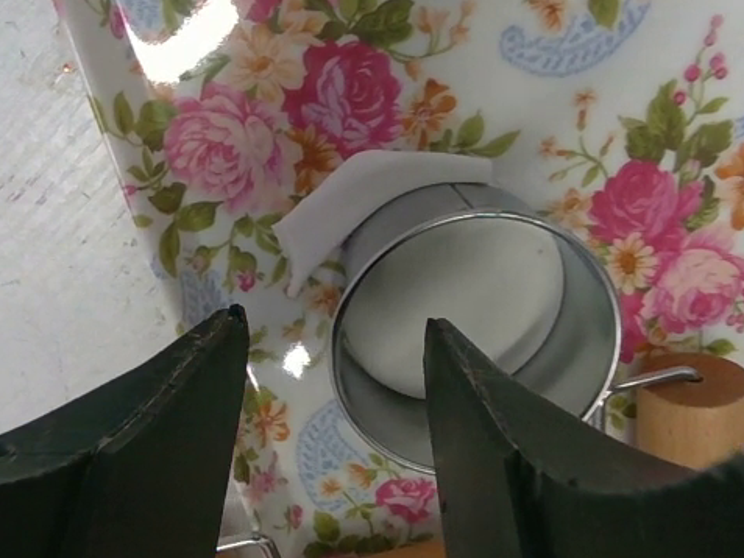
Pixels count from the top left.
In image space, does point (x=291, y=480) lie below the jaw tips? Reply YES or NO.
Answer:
YES
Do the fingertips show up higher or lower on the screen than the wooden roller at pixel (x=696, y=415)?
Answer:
Higher
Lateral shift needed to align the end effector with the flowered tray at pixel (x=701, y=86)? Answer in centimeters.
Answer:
9.8 cm to the right
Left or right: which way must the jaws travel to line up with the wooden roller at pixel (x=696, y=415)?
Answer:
Right
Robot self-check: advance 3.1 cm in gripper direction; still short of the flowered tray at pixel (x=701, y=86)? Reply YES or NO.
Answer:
YES
